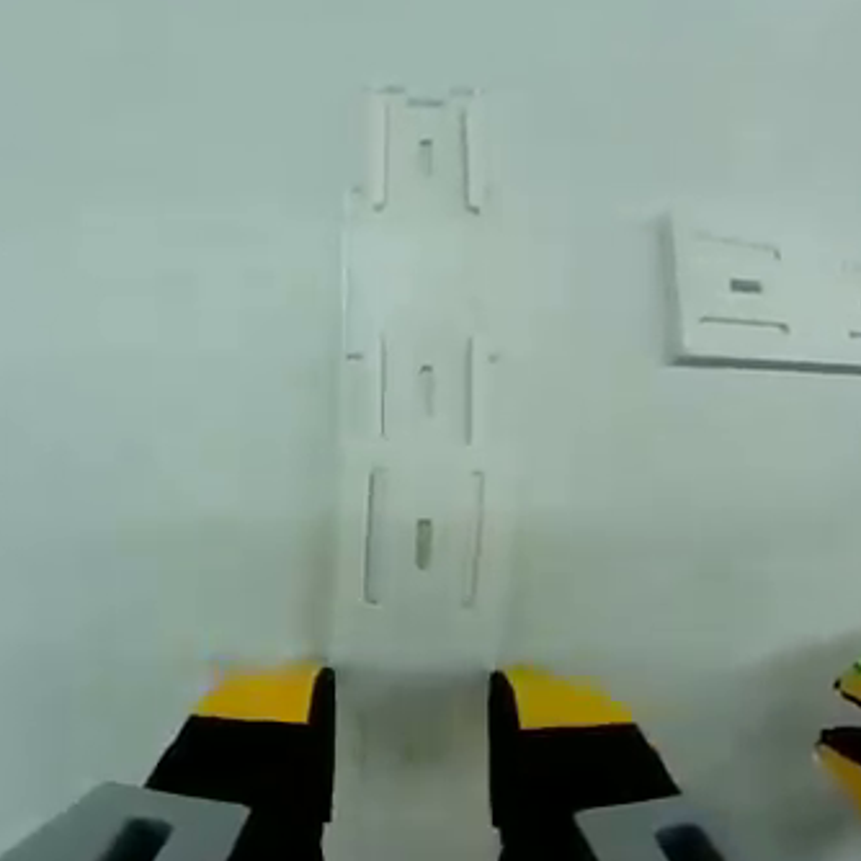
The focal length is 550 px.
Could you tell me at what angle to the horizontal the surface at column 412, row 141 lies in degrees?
0 deg
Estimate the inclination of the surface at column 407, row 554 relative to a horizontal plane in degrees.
0 deg
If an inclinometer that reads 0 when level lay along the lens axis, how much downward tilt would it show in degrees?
85 deg
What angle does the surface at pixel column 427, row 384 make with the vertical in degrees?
90 deg
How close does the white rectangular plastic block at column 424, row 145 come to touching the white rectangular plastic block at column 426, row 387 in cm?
3 centimeters
